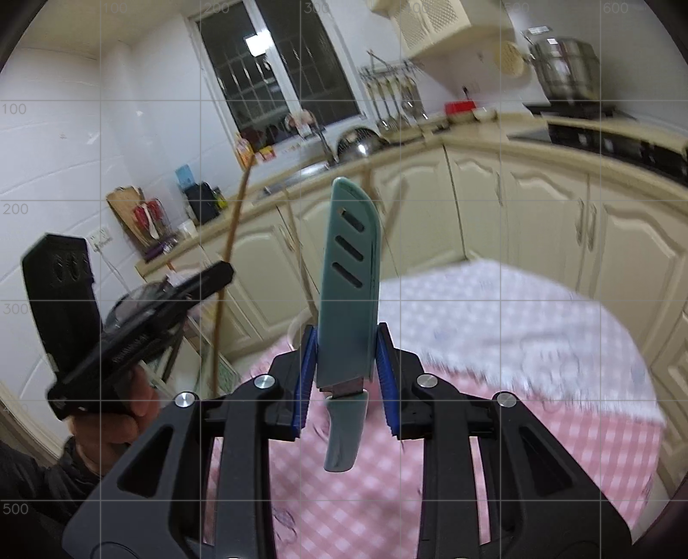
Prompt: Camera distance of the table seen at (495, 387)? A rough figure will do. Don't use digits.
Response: twenty-three centimetres

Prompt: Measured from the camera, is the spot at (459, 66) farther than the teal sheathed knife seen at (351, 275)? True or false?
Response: true

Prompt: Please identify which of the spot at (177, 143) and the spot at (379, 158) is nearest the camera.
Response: the spot at (379, 158)

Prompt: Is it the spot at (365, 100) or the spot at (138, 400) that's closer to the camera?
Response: the spot at (138, 400)

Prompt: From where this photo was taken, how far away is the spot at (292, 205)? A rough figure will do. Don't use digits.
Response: one hundred seventeen centimetres

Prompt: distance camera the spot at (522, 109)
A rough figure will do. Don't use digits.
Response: one hundred six centimetres

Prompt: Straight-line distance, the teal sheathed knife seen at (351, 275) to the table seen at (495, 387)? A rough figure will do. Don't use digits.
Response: twenty-three centimetres

